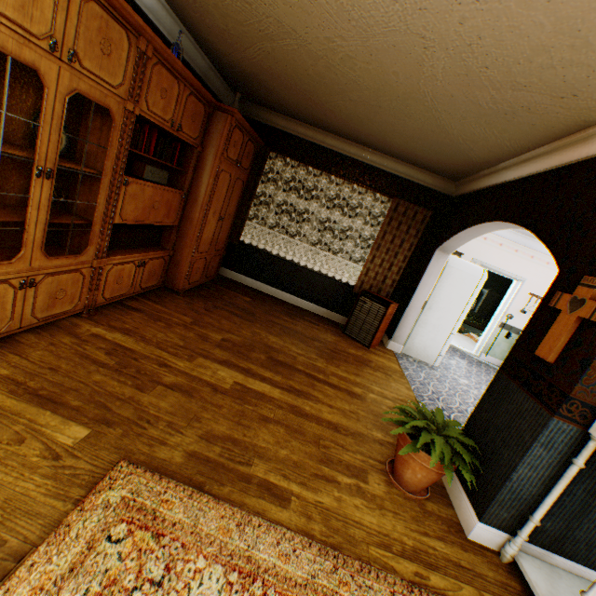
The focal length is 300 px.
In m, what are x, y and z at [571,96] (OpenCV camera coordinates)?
(2.03, -1.49, 2.21)

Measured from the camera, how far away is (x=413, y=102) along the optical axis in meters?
3.17

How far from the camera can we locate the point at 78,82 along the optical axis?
2.04 m

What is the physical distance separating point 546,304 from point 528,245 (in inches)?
244

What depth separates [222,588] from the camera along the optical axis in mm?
1348

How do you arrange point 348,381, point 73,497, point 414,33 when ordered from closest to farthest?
point 73,497 < point 414,33 < point 348,381

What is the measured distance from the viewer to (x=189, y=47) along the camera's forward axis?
3801 mm

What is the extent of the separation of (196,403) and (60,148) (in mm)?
2111

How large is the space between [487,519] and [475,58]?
3.37m

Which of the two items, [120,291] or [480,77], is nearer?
[480,77]

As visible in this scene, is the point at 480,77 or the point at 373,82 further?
the point at 373,82

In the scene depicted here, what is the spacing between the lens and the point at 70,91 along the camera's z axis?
2.01 m

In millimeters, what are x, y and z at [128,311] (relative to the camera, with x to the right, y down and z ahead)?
(-1935, 155, 3412)

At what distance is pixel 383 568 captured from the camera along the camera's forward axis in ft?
5.72

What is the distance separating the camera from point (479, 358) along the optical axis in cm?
788

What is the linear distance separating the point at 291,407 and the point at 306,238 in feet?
12.5

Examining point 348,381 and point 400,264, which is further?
point 400,264

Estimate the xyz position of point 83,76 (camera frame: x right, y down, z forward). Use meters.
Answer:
(-1.48, -1.53, 2.06)

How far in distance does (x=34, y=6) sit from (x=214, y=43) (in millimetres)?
2499

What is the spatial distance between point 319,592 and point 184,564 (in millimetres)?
675

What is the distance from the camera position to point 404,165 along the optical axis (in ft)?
17.3

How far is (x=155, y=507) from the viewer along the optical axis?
1.56m

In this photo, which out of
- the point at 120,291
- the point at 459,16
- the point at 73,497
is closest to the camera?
the point at 73,497
